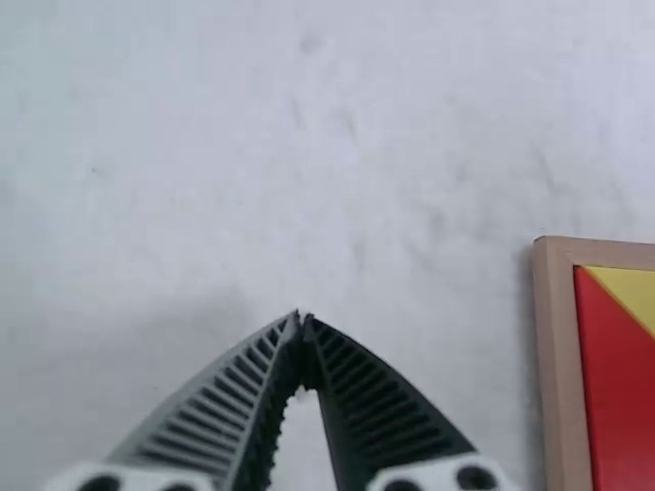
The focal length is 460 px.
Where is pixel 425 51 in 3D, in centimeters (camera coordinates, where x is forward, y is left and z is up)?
(16.3, -3.8, 6.6)

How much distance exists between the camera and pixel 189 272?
139 mm

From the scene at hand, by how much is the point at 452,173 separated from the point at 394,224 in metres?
0.027

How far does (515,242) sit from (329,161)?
0.214 feet

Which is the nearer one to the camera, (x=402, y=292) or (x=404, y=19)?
(x=402, y=292)

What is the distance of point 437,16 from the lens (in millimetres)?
167

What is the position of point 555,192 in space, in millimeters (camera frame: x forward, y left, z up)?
(155, -79, 16)

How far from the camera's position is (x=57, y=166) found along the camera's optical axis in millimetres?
143

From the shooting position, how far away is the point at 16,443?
125mm

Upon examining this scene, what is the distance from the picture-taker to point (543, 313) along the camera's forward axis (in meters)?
0.141

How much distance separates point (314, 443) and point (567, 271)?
0.091 meters

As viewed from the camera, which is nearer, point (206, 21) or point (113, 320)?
point (113, 320)

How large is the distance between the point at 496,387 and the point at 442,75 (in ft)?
0.341

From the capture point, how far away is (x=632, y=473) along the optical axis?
0.419 ft

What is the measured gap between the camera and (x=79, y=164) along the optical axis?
0.470 ft

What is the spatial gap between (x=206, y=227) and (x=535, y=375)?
10.9 centimetres

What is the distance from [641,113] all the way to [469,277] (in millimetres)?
90

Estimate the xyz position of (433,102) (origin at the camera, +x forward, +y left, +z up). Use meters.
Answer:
(0.159, -0.040, 0.047)

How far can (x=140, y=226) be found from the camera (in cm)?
14.1

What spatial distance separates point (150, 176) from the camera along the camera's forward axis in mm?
144

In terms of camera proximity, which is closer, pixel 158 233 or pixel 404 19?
pixel 158 233
